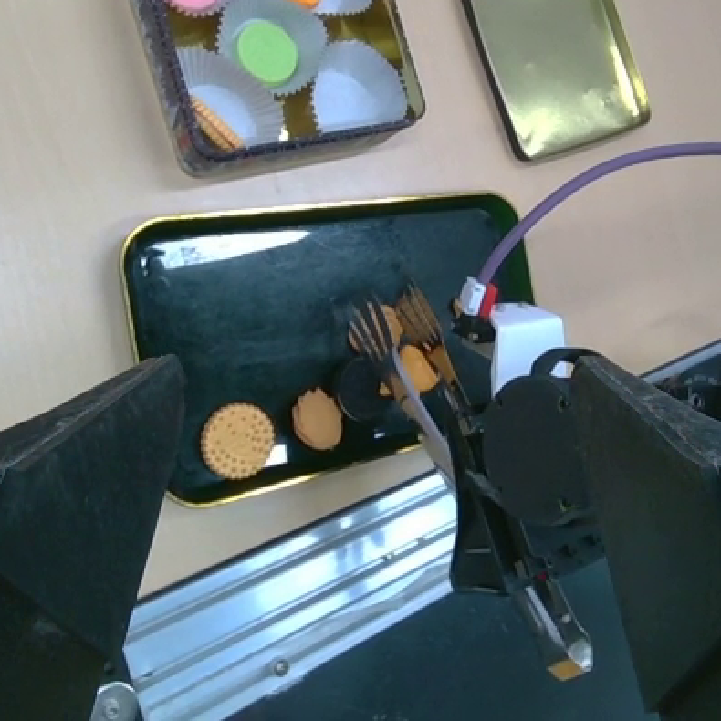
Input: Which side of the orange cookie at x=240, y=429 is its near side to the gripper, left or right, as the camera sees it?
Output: Right
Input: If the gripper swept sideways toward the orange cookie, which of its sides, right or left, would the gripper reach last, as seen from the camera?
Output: Left
